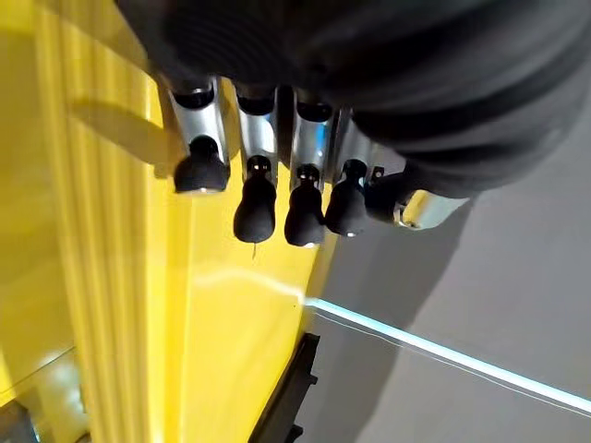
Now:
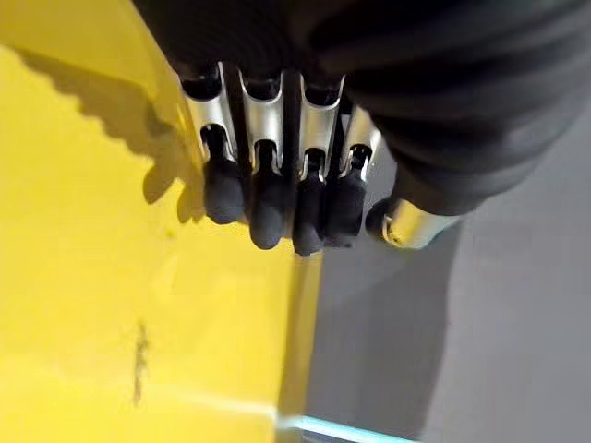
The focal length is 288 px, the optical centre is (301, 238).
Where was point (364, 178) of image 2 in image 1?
moved
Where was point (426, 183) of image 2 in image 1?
on the gripper
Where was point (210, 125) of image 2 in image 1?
on the gripper
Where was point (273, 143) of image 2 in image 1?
moved
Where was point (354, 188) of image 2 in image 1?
moved
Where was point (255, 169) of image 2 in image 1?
moved
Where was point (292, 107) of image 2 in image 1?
moved
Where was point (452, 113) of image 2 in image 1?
on the gripper
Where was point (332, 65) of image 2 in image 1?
on the gripper
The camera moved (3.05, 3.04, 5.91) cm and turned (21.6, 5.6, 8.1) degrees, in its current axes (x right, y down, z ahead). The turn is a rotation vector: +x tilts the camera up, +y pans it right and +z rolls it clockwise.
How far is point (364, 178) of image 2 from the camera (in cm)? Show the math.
Same point in image 1: it moved, so can't triangulate
Estimated depth: about 11.4 cm
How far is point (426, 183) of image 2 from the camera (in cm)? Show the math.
Same point in image 1: it moves with the camera, so can't triangulate
Estimated depth: about 7.0 cm
